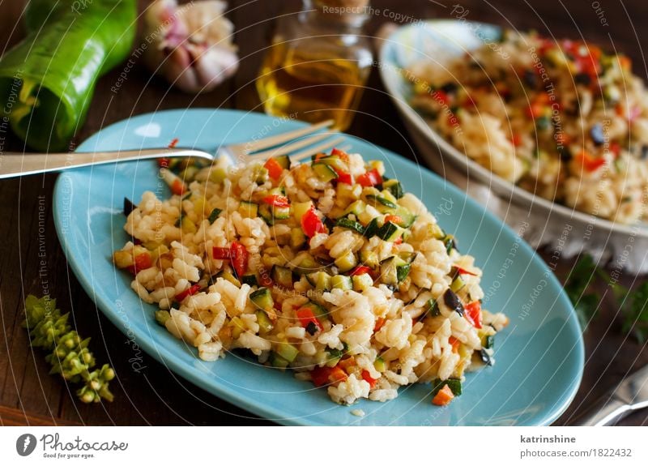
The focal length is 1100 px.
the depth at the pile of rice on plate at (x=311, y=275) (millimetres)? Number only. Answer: 485
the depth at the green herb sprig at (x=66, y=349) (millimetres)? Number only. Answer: 464
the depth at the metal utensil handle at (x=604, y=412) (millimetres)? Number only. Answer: 536
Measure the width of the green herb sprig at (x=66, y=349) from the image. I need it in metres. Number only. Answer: 0.020
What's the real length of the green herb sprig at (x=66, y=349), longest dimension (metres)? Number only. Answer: 0.056
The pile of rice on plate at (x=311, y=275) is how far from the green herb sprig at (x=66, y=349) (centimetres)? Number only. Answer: 11.0
